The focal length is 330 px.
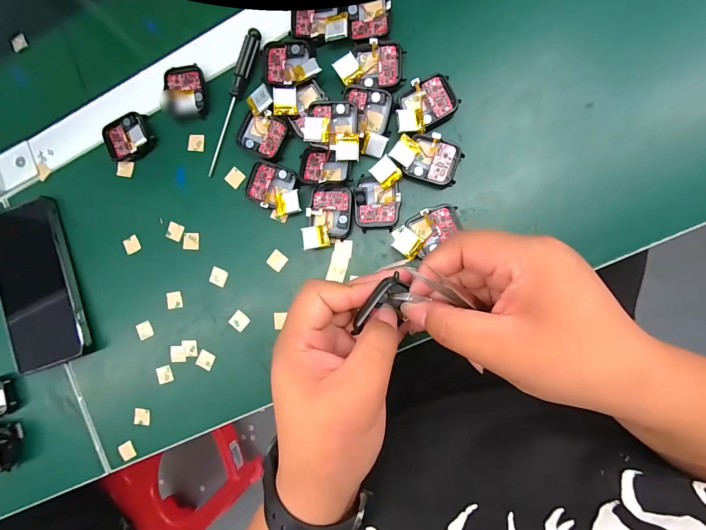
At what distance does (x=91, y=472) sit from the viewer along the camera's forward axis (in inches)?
12.54

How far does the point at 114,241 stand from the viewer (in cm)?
31.8

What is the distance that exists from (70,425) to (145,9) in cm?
79.3

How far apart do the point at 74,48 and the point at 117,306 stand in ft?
1.886

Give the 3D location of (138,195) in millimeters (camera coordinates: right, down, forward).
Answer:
(-207, -67, 316)

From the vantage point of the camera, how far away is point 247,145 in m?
0.290

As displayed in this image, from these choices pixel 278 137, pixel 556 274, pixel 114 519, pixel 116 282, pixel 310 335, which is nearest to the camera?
pixel 556 274

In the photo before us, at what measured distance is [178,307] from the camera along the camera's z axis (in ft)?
1.017

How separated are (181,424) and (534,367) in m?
0.309

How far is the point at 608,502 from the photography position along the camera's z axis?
0.183 m

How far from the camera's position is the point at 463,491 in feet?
0.703

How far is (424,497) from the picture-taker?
21.5 cm

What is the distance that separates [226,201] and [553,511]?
1.082 ft

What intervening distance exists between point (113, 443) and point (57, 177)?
0.888 feet

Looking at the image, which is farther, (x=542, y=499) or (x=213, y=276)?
(x=213, y=276)

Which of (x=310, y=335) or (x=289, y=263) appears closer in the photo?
(x=310, y=335)

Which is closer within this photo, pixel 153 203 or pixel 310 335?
pixel 310 335

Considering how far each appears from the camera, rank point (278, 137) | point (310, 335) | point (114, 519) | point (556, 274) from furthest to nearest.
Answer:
1. point (114, 519)
2. point (278, 137)
3. point (310, 335)
4. point (556, 274)

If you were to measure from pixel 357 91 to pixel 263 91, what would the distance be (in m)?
0.081

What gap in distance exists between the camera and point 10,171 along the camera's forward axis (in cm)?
33.5

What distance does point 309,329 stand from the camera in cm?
19.1

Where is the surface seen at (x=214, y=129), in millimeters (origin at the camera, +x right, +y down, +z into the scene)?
(-130, -126, 305)

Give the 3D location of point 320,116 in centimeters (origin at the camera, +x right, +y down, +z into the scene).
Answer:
(-2.8, -12.4, 27.3)
